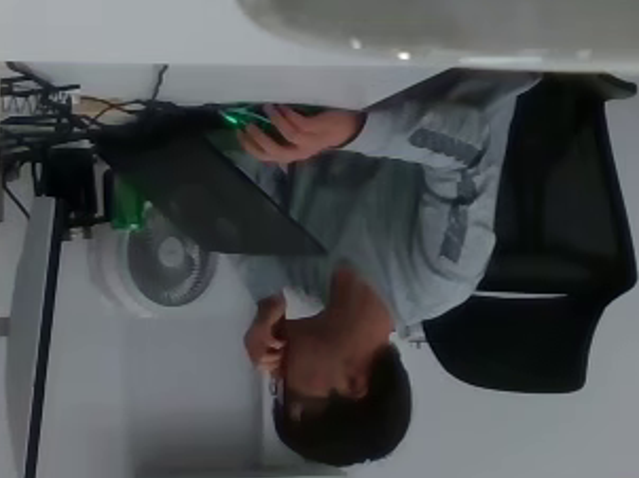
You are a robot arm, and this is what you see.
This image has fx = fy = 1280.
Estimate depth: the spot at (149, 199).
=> About 2.18 meters.
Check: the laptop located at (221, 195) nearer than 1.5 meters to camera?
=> No.
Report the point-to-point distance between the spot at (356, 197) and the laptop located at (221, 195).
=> About 0.31 meters.
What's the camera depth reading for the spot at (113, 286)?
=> About 3.53 meters.
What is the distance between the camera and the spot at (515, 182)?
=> About 2.92 meters.
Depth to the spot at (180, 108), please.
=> About 1.81 meters.
